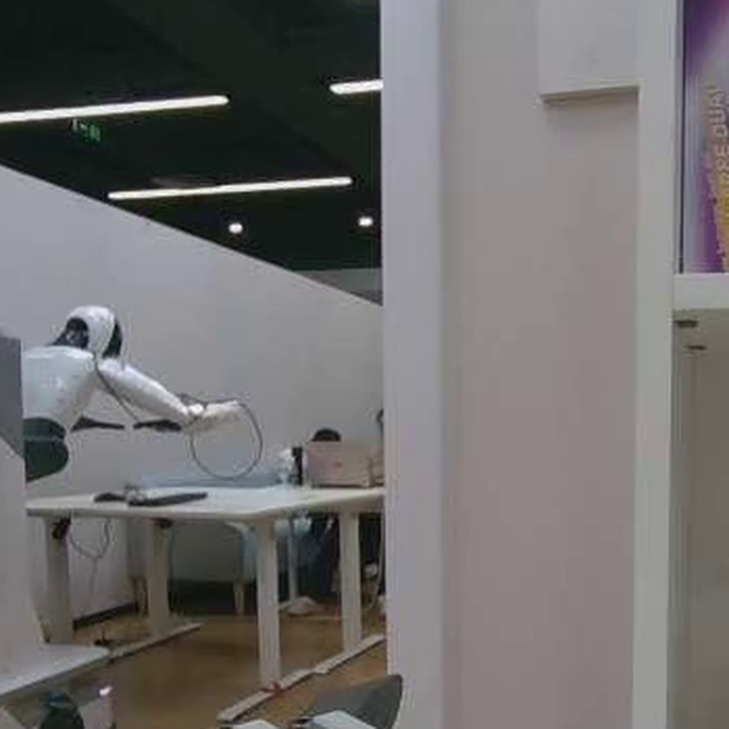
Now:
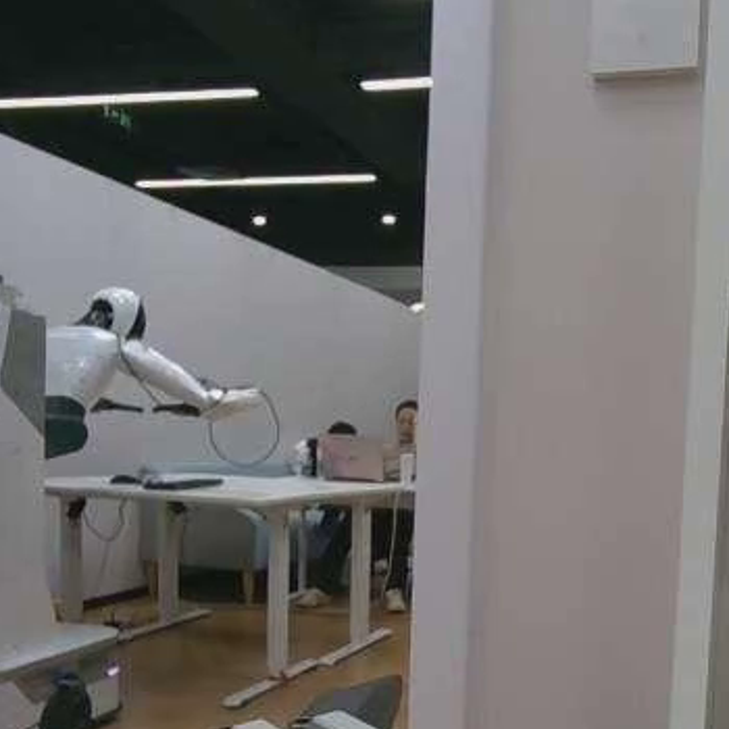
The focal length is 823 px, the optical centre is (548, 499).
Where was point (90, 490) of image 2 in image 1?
[74, 510]
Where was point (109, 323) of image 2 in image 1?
[84, 342]
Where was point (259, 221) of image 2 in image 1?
[235, 228]
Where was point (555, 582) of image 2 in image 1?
[527, 599]
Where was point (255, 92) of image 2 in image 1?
[225, 100]
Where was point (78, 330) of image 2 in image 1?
[53, 350]
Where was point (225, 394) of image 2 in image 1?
[205, 409]
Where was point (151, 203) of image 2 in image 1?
[122, 216]
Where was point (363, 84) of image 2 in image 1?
[333, 87]
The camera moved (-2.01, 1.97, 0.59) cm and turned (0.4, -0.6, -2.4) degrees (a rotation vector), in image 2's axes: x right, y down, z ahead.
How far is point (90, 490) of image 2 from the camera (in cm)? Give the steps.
In image 1: (74, 510)
Lens distortion: small
With the camera's turn undone = (74, 510) rotated by (-0.4, 0.6, 2.4) degrees = (85, 496)
Shift in y = 496 - 490 = 6 px, too small to triangulate
Estimated depth ~ 300.5 cm
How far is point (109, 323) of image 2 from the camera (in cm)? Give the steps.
In image 1: (84, 342)
Lens distortion: small
With the camera's turn undone = (84, 342) rotated by (-0.4, 0.6, 2.4) degrees = (103, 330)
Shift in y = 330 - 323 = 7 px, too small to triangulate
Estimated depth ~ 269.7 cm
